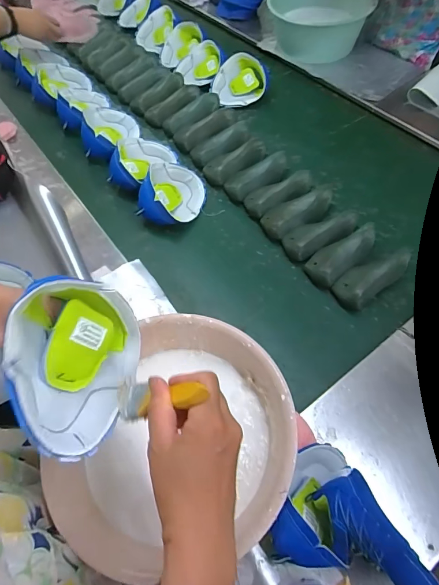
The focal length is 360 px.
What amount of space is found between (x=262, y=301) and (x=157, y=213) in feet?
0.98

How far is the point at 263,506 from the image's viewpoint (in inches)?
16.01

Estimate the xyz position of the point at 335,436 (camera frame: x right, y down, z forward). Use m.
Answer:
(0.179, 0.223, 0.556)

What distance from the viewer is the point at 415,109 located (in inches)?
39.06

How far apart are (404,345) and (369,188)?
418 mm

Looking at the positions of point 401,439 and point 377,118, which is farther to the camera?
point 377,118

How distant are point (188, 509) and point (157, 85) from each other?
112.7 centimetres

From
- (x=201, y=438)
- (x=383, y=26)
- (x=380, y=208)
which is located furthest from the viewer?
(x=383, y=26)

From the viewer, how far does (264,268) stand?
0.76 m

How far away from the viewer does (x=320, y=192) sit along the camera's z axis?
79.0 cm

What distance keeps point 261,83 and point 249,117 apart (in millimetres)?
137

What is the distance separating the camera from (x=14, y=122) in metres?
1.02

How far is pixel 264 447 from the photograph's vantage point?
1.639 ft

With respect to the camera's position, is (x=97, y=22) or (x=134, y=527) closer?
(x=134, y=527)

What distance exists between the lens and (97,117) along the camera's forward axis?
0.97 meters

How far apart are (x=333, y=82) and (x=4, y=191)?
982mm

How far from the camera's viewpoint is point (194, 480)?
261 millimetres

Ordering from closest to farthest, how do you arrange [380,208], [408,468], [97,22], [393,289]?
[408,468]
[393,289]
[380,208]
[97,22]

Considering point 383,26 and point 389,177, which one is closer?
point 389,177

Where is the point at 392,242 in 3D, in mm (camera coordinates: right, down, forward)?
(381, -110, 789)

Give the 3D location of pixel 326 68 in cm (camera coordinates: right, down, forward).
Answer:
(33.5, -69.9, 112.1)

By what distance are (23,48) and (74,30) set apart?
0.21 m

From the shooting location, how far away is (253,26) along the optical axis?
51.37 inches
